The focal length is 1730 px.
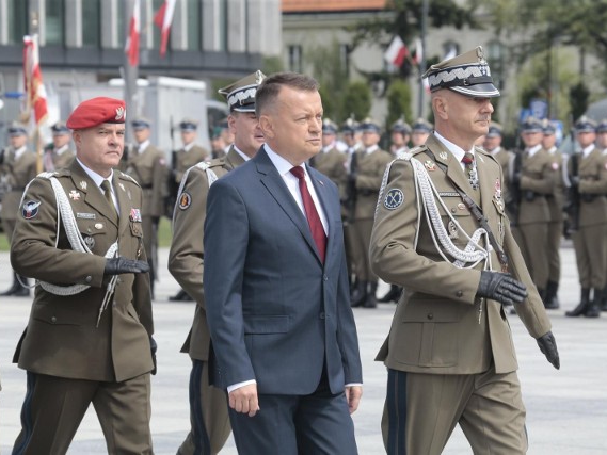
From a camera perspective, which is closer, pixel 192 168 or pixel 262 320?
pixel 262 320

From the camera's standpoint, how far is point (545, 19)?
171ft

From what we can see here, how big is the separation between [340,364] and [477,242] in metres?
1.06

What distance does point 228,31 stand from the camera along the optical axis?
68.5 m

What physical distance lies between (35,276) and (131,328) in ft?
1.58

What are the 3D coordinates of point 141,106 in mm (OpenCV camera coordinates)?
(-3508, -2631, 37488)

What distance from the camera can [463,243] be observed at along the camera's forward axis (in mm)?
6544

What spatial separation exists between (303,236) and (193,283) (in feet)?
5.76

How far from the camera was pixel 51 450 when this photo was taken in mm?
7111

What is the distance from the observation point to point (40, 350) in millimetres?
7146

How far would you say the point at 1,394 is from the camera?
1129 cm

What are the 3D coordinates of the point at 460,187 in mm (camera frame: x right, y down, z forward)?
(598, -155, 6606)

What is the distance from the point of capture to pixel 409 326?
6.54 m

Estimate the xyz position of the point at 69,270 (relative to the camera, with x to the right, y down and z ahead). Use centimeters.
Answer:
(-94, 17, 698)

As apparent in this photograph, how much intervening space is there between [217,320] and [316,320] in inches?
13.6

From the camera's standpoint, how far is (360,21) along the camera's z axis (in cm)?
7349

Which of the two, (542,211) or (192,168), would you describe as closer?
(192,168)

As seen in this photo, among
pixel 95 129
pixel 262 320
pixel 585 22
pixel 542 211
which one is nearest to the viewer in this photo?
pixel 262 320

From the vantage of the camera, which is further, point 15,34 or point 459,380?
point 15,34

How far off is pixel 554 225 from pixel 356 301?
232 cm

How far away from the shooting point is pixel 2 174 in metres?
21.9

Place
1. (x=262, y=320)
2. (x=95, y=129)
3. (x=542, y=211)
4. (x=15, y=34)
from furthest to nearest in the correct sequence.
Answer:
1. (x=15, y=34)
2. (x=542, y=211)
3. (x=95, y=129)
4. (x=262, y=320)

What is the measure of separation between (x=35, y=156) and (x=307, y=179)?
15.8m
